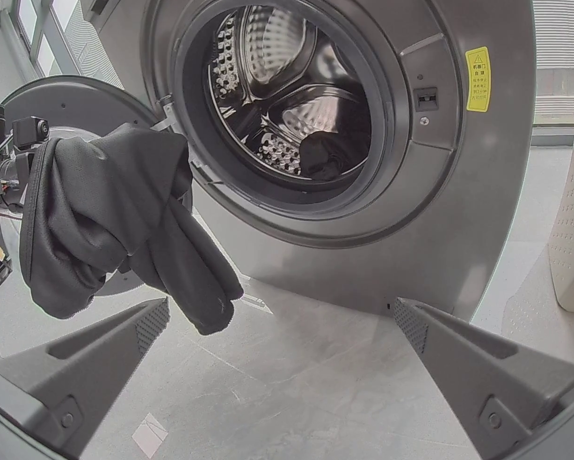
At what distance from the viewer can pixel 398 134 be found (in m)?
0.222

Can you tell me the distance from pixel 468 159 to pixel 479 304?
285 mm

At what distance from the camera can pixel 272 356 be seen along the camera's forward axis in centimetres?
54.9

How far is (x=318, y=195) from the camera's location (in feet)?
1.237

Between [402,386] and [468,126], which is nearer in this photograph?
[468,126]

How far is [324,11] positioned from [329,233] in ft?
1.010

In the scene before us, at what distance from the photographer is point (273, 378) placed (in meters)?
0.508

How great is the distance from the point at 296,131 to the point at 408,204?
41.8 centimetres

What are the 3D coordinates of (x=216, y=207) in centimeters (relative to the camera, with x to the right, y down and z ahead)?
(-14.8, -4.6, 50.3)

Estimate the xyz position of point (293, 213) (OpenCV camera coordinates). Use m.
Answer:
(0.011, -0.026, 0.402)

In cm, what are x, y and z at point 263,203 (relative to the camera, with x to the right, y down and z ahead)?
(-4.0, -4.6, 42.0)

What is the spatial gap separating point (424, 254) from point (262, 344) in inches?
16.90

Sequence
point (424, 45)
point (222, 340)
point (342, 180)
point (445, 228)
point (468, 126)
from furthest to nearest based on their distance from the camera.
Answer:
1. point (222, 340)
2. point (342, 180)
3. point (445, 228)
4. point (468, 126)
5. point (424, 45)

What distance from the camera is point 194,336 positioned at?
2.142 feet

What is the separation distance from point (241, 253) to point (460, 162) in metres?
0.519

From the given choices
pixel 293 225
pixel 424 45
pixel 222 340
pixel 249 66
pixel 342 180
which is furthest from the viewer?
pixel 222 340

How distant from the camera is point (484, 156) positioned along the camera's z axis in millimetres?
189

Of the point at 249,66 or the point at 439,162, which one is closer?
the point at 439,162

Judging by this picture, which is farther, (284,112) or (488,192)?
(284,112)

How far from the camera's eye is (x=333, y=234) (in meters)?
0.390

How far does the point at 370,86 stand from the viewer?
19.7 cm

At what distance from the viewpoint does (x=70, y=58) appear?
4.416ft

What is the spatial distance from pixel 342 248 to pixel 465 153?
0.786 feet
